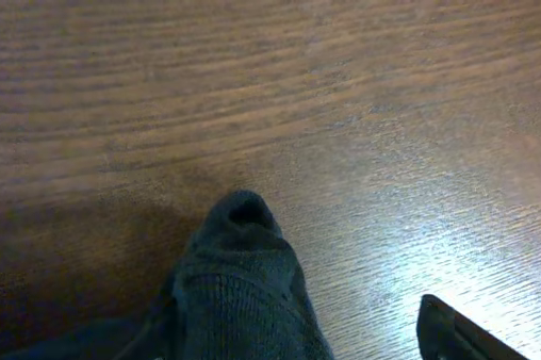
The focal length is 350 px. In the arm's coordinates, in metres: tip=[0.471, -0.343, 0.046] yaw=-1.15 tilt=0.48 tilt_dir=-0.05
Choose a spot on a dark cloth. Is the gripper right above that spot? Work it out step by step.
Dark cloth: at (229, 330)
Going straight down, the gripper lands at: (298, 312)
Offset right in the image ≈ -0.020 m
Offset up in the image ≈ 0.000 m
Image right, in the arm's axes = (cos(yaw), sin(yaw)) = (cos(-1.15), sin(-1.15)) = (0.408, -0.913)
Image up, in the arm's axes = (-sin(yaw), cos(yaw)) = (0.913, 0.408)
Move = offset right * image right + offset up * image up = -0.020 * (0.408, -0.913) + 0.000 * (0.913, 0.408) = (-0.008, 0.018) m
Goal = tip + move = (0.471, -0.343) + (-0.008, 0.018) = (0.463, -0.325) m
Distance to move = sqrt((-0.008)^2 + 0.018^2) = 0.01970 m
Lined up (within 0.02 m)? 0.01970 < 0.02, so yes
